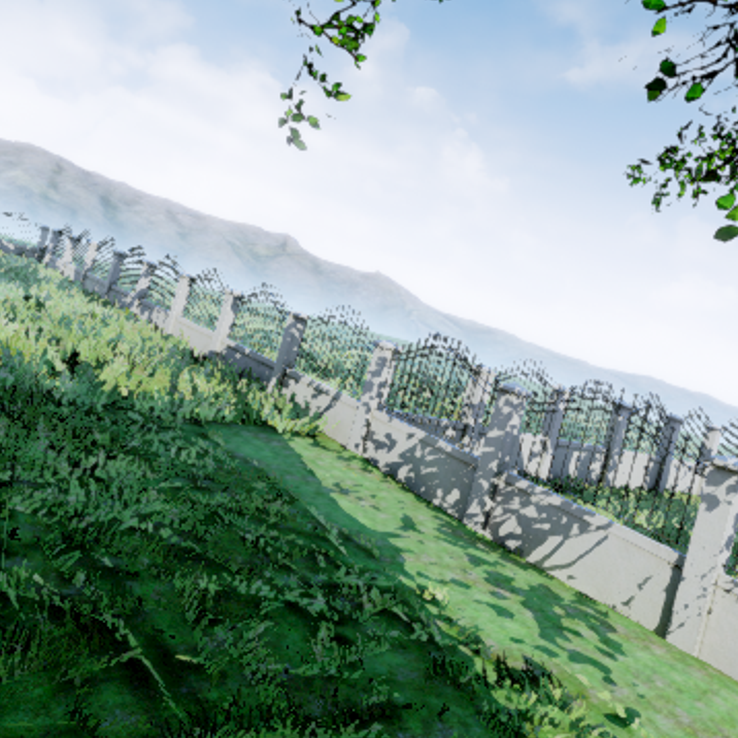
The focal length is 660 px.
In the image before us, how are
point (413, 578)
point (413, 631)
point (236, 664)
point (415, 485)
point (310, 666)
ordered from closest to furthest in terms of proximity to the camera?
point (236, 664) < point (310, 666) < point (413, 631) < point (413, 578) < point (415, 485)

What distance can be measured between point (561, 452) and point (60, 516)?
14518 mm

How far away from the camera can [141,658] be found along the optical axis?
16.2ft

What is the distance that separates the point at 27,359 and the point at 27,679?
29.6ft

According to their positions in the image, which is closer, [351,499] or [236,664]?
[236,664]

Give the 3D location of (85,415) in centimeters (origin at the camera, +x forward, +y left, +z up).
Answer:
(1020, 449, -69)

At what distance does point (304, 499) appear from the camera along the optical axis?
969 centimetres

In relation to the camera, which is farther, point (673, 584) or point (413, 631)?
point (673, 584)

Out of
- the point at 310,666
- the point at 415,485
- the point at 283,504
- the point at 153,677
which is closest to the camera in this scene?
the point at 153,677

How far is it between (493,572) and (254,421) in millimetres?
5968

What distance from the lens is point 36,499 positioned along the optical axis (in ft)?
21.7

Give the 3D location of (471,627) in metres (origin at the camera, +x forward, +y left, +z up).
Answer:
(7.17, -0.94, -2.46)

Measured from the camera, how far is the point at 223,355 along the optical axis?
16.7m

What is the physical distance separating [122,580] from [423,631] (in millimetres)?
2781

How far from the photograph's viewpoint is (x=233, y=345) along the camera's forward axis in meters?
17.8

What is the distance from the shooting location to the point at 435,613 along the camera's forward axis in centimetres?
748

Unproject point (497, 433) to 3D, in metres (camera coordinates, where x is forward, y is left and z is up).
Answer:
(11.36, -2.01, -0.95)

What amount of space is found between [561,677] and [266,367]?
10.9m

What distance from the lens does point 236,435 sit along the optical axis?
12.0m

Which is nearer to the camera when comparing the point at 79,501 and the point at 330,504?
the point at 79,501

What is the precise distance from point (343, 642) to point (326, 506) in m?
3.60

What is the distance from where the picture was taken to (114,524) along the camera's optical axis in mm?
6858

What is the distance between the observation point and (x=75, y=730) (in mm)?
4090
